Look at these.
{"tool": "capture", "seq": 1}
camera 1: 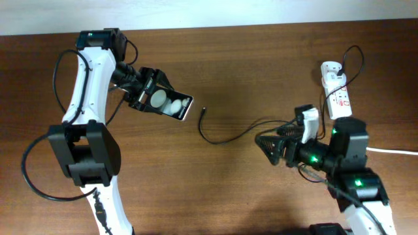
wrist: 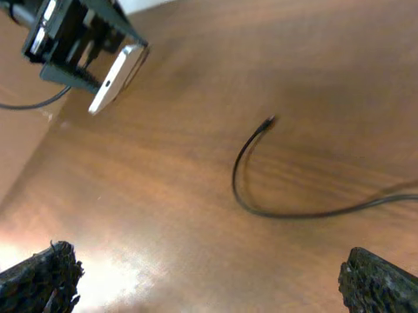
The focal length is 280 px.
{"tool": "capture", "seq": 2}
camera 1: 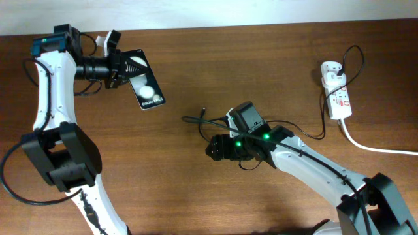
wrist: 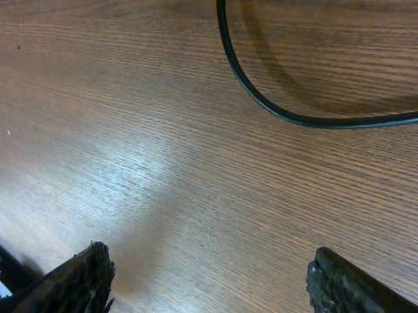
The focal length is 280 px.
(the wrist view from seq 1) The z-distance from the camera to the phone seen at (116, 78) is 25.6 cm.
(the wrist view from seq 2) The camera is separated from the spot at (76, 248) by 29.3 cm.
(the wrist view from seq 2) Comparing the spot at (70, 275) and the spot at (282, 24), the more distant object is the spot at (282, 24).
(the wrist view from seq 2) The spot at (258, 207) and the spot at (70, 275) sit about 11.2 cm from each other.
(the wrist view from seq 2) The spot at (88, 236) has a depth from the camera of 27.5 cm.
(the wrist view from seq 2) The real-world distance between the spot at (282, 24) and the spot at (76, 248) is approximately 28.2 cm.
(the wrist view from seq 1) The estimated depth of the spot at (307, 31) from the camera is 42.1 cm.
